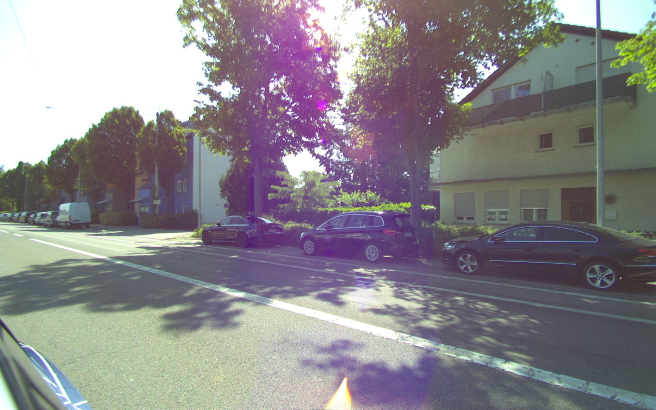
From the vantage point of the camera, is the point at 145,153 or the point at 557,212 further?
the point at 145,153

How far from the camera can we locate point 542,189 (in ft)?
54.6

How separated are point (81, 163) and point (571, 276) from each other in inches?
2088

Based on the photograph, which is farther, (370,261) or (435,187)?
(435,187)

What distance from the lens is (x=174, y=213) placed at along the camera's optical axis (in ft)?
121

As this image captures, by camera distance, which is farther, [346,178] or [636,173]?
[346,178]

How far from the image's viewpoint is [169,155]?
3108cm

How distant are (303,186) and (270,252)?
419 inches

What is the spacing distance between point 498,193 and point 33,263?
64.4 feet

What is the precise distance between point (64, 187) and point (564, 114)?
62040 mm

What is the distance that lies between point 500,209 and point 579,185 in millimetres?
3636

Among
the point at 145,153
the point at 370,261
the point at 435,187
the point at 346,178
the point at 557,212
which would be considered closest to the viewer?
the point at 370,261

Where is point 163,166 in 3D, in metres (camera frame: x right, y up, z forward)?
(-14.54, 3.28, 31.18)

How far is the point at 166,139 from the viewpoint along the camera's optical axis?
31.3 m

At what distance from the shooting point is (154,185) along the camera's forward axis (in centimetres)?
3600

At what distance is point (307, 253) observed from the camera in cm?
1262

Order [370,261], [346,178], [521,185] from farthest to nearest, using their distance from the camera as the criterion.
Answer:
1. [346,178]
2. [521,185]
3. [370,261]

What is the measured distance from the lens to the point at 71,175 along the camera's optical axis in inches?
2034

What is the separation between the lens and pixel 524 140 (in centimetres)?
1724

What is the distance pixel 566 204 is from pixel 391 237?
11.2m

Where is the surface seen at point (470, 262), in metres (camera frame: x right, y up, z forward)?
(3.80, -1.47, 8.75)

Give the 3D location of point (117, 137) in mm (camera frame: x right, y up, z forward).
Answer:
(-22336, 7006, 37123)

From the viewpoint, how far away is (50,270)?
8495mm
